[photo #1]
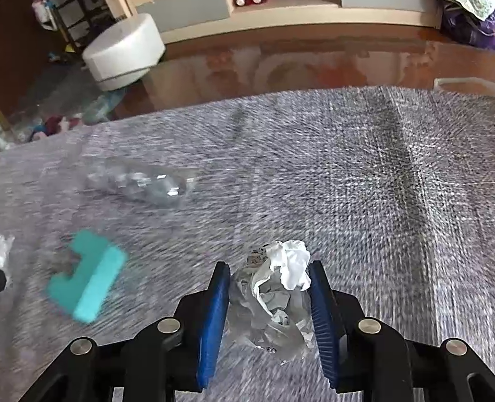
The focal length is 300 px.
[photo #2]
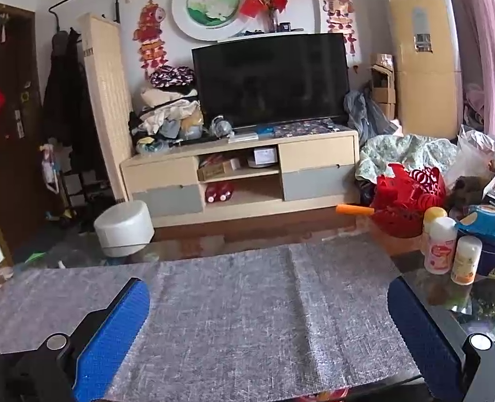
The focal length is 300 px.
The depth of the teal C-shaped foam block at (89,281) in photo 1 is 17 cm.
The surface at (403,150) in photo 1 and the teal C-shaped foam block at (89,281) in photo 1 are 24 cm apart.
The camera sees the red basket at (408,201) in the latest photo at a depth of 59 cm.
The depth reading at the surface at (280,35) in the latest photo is 184 cm.
